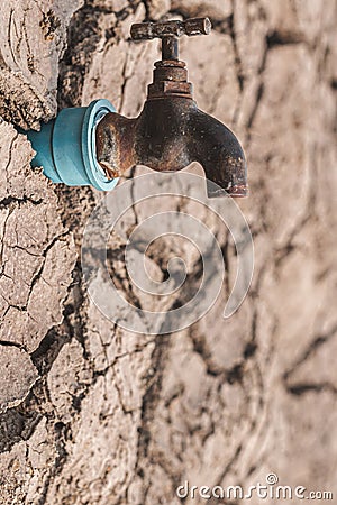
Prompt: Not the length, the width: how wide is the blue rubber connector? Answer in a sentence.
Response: To grasp the blue rubber connector, the gripper must open about 3.5 centimetres.

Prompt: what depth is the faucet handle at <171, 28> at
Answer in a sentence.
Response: From the lens, the faucet handle at <171, 28> is about 50.7 centimetres away.

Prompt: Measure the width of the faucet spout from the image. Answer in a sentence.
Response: Side to side, the width of the faucet spout is about 1.9 centimetres.

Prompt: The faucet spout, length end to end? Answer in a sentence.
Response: Judging from the image, the faucet spout is about 4.2 centimetres long.

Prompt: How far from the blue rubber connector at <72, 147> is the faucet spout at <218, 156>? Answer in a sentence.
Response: The blue rubber connector at <72, 147> lies at a distance from the faucet spout at <218, 156> of about 6.7 centimetres.

